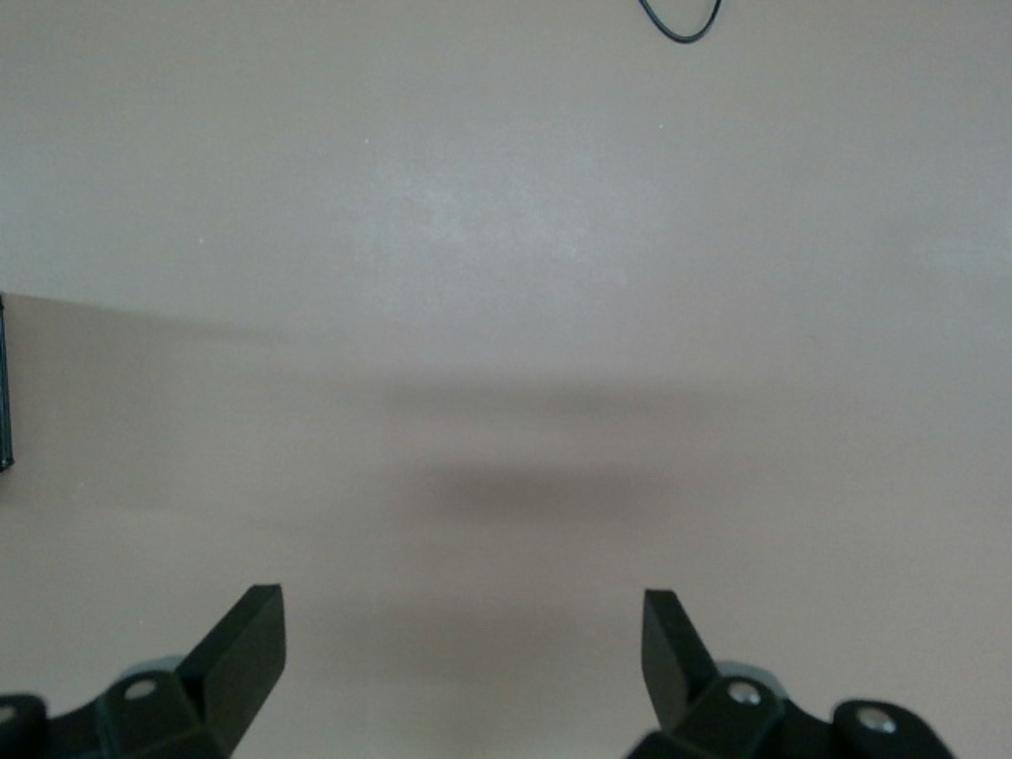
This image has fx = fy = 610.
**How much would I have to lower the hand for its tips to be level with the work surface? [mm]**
374 mm

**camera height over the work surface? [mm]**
528 mm

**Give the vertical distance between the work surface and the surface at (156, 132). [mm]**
0 mm

